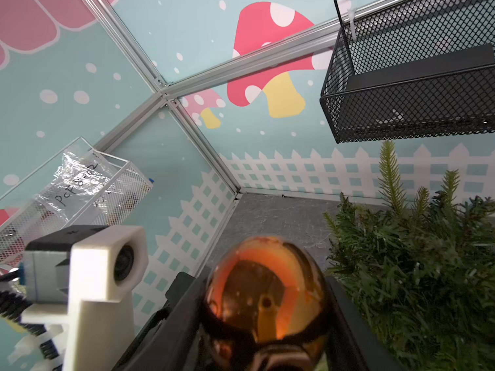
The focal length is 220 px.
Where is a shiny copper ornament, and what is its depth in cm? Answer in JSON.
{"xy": [265, 321], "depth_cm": 6.7}
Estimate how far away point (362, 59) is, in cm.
36.4
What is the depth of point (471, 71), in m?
0.184
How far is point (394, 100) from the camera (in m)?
0.235
